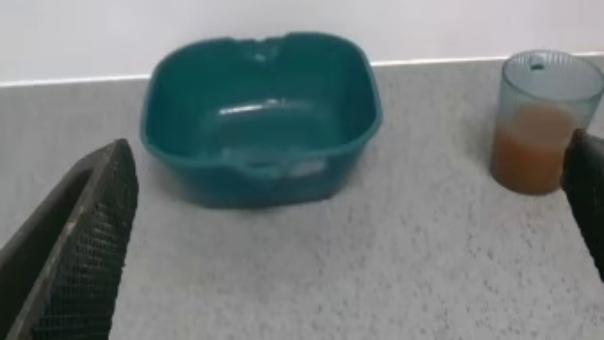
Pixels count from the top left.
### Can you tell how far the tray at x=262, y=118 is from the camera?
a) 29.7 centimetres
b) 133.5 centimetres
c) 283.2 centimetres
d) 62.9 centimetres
d

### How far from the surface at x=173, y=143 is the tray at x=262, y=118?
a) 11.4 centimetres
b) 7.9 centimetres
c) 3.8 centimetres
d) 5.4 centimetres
a

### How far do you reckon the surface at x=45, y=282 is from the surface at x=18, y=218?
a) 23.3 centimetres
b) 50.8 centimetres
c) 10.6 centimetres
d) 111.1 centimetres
b

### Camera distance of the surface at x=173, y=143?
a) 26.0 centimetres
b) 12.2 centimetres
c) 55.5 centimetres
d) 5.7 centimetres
c

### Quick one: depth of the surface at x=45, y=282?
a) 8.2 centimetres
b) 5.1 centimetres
a

